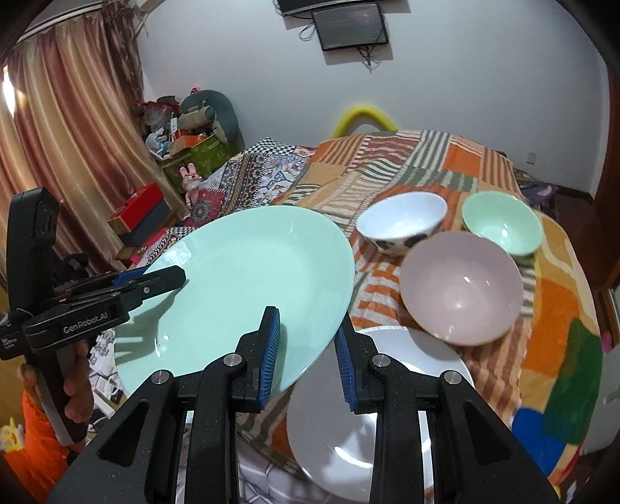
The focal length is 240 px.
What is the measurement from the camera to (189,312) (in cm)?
15.8

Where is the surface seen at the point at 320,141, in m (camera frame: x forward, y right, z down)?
(1.548, 0.123, -0.822)

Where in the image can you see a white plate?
(372,419)

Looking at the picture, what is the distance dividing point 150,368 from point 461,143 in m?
0.90

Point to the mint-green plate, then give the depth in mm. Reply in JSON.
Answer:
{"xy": [248, 287], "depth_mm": 159}

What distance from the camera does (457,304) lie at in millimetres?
255

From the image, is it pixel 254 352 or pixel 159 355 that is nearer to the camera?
pixel 254 352

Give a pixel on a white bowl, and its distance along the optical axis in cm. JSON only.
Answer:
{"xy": [401, 223], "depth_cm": 38.2}

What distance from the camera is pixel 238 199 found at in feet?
3.15

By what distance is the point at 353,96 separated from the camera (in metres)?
1.24

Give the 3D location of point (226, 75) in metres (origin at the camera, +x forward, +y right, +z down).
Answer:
(1.288, -0.548, -1.311)

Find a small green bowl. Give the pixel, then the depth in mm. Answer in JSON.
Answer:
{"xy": [502, 227], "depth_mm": 298}

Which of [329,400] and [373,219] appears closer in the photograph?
[329,400]

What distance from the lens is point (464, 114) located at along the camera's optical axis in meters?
1.05

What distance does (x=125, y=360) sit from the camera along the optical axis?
12.2 cm

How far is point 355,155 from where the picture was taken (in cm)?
73.1

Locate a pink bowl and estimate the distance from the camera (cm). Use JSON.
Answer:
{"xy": [461, 287], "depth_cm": 26.4}

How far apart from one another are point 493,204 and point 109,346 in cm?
108.5

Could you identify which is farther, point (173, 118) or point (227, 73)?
point (173, 118)

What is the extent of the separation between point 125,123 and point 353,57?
162.6 centimetres

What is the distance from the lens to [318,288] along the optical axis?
0.429 feet

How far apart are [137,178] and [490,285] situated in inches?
76.03
